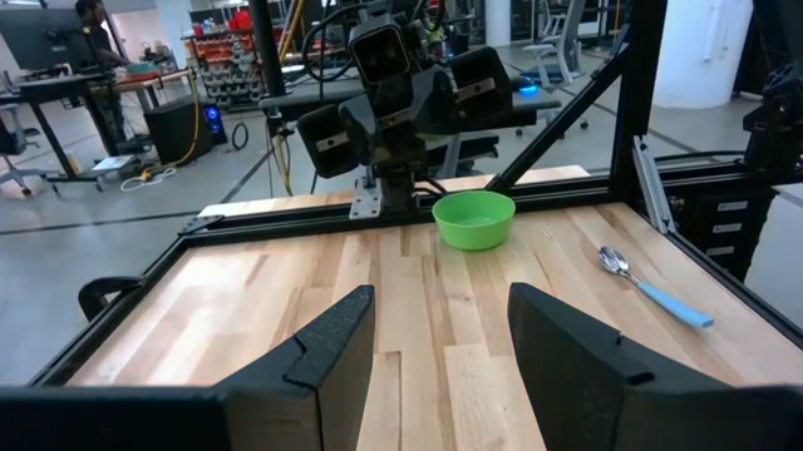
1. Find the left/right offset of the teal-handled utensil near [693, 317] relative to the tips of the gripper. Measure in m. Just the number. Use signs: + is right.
0.271
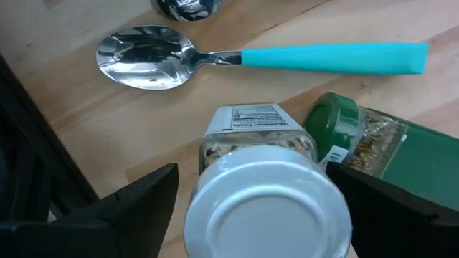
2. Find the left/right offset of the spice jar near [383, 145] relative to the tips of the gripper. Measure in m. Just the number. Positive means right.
0.070
